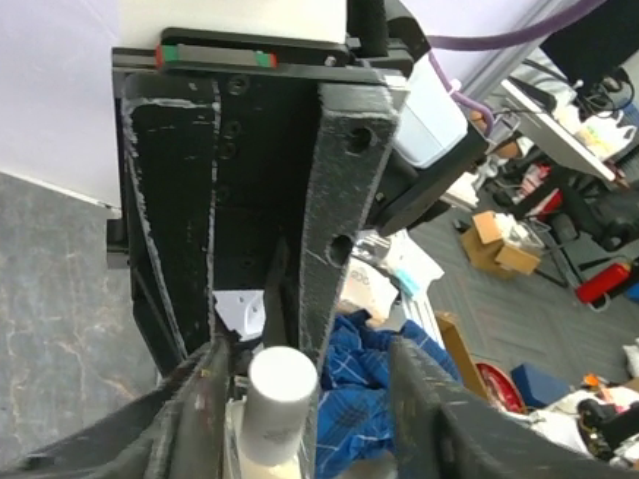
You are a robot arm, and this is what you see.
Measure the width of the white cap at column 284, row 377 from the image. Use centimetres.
1.4 cm
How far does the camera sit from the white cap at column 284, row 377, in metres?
0.132 m
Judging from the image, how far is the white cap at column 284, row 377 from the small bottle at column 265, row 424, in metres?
0.013 m
